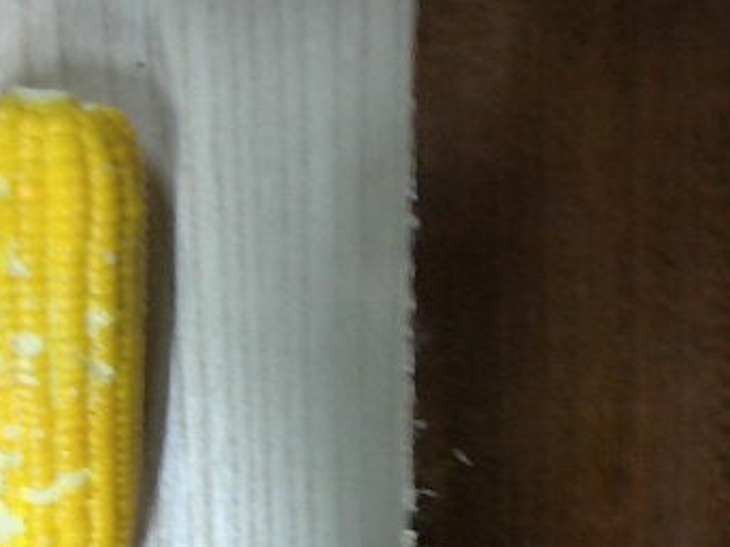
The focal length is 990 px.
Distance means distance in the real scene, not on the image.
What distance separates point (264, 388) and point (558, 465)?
0.098 m

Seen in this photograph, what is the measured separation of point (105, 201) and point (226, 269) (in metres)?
0.045

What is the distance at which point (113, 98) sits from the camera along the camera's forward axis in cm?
27.3

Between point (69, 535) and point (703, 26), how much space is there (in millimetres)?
196

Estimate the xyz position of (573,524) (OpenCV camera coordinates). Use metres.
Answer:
(0.049, 0.059, 0.227)

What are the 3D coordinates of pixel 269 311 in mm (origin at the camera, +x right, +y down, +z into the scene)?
(-27, 11, 284)

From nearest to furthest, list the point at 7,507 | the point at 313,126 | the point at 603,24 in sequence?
the point at 603,24, the point at 7,507, the point at 313,126

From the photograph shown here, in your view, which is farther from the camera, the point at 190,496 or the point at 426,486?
the point at 190,496

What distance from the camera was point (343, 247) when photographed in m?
0.281

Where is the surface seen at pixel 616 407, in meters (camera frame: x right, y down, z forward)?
(0.058, 0.031, 0.222)

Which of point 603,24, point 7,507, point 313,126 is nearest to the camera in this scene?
point 603,24

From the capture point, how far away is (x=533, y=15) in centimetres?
20.9

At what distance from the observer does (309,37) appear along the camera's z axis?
271 millimetres

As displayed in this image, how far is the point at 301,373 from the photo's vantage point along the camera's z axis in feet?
0.946

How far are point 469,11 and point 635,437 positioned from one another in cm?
10.3

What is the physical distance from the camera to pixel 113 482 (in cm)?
26.4

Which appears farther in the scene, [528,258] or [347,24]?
[347,24]

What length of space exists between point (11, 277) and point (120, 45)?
0.230 ft

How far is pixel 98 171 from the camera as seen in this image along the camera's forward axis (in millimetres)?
247

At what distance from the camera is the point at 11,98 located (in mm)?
247

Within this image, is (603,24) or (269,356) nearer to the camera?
(603,24)

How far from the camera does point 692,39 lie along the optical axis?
209 millimetres

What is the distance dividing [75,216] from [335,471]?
0.106 meters
